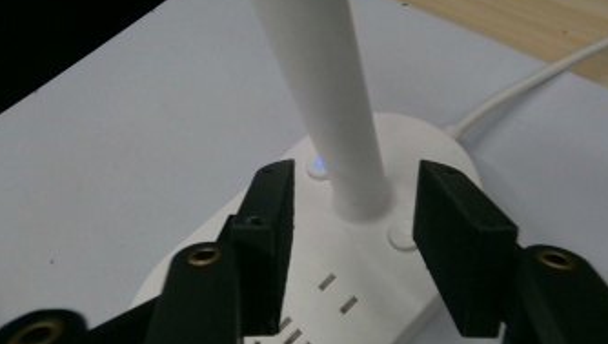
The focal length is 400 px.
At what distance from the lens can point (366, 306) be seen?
152 millimetres

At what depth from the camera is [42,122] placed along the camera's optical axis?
1.077 feet

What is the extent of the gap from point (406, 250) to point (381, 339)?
0.115 feet

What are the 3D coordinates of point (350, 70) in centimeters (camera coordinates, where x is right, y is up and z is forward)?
(1.3, 2.8, 10.6)

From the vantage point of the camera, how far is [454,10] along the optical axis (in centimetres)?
29.4

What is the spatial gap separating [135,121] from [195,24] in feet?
0.350

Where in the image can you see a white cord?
(561,66)

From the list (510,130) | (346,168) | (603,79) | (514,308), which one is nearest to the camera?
(514,308)

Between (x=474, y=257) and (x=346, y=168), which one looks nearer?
(x=474, y=257)

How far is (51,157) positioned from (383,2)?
27.5cm

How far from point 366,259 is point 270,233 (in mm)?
96

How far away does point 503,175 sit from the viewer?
19.5 centimetres

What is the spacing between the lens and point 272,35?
0.097 m

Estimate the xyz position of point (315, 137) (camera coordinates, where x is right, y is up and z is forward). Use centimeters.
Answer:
(0.4, 1.1, 12.9)

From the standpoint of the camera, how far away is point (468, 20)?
0.283 meters

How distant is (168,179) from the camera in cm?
25.7

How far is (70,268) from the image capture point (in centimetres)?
24.1

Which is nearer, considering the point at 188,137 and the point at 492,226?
the point at 492,226
